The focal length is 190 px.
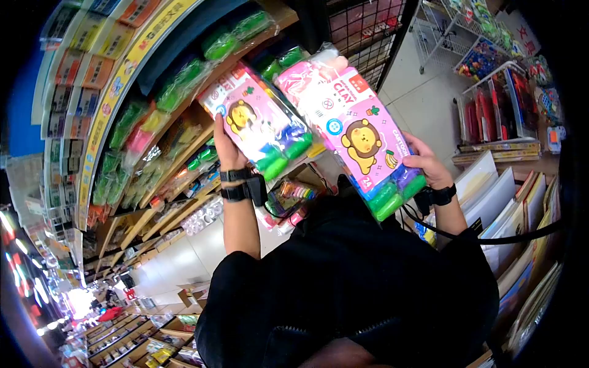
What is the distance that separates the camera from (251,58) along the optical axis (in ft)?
1.33

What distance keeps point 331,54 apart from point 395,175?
24.0 centimetres

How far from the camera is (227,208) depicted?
1.296ft

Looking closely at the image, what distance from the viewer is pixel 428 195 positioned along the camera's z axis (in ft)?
1.03

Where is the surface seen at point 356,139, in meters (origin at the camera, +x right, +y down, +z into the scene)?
(0.113, -0.068, 0.282)

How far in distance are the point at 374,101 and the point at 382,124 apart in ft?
0.13

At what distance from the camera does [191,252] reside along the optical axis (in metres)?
2.16

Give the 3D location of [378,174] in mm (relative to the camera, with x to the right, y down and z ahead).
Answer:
(154, -13, 289)

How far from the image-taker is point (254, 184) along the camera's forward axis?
15.12 inches

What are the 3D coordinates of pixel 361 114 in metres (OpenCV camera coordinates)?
(0.122, -0.109, 0.275)

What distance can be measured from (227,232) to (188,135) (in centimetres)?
29.5

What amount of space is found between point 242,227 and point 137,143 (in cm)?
30.9

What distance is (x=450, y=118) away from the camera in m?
1.15

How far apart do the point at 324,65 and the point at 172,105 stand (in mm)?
283

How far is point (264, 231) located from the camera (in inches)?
35.98

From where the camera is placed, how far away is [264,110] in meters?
0.34

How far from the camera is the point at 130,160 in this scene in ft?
1.11

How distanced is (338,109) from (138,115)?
0.36 meters
